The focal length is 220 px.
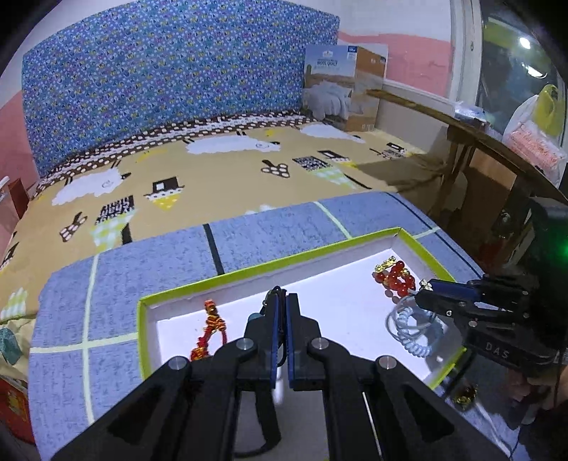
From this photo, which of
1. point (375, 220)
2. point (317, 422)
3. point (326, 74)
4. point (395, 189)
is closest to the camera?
point (317, 422)

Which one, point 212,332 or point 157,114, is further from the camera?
point 157,114

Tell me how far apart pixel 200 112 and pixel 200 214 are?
91.3 centimetres

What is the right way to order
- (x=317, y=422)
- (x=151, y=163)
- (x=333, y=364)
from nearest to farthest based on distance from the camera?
(x=333, y=364) → (x=317, y=422) → (x=151, y=163)

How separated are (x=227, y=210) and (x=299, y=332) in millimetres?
361

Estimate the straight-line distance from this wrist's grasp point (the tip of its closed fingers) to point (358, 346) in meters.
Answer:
0.085

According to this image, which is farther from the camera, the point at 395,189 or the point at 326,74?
the point at 326,74

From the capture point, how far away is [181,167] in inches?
22.42

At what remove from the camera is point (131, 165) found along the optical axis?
0.595 metres

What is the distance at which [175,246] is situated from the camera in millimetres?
229

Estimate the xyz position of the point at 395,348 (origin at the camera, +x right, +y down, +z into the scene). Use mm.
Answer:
(99, 90, 155)

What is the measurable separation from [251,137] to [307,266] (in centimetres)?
79.8

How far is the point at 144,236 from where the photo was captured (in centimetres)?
32.9

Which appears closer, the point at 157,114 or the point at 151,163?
the point at 151,163

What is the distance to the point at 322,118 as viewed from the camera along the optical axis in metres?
1.127

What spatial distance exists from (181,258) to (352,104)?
1.152 m

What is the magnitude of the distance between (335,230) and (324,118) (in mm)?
1122

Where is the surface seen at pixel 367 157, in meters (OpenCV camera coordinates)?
(0.324, -0.324, 0.728)

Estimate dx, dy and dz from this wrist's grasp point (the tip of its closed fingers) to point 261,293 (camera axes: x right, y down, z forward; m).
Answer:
(-0.017, 0.010, 0.062)

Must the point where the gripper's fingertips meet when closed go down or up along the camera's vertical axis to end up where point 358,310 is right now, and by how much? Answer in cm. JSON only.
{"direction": "down", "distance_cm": 2.6}

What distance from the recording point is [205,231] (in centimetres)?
25.1

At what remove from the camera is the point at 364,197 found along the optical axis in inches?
13.28

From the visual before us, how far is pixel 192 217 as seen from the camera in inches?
15.19

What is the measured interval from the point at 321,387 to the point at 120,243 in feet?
1.266

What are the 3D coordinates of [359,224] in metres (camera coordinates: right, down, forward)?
(0.106, -0.027, 0.281)

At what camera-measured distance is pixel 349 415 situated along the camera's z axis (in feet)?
0.136

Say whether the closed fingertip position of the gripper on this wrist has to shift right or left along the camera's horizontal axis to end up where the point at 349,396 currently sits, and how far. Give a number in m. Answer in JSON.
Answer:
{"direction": "right", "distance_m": 0.020}
